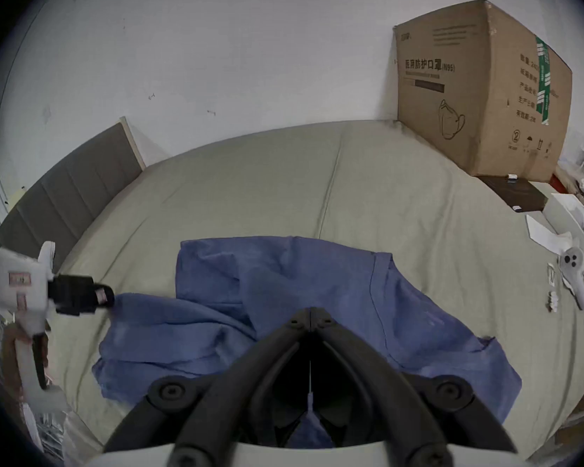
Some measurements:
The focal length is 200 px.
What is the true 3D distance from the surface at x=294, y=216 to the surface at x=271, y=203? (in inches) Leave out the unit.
2.9
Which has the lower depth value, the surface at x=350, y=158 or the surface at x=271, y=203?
surface at x=271, y=203
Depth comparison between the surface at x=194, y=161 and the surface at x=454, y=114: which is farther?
surface at x=194, y=161
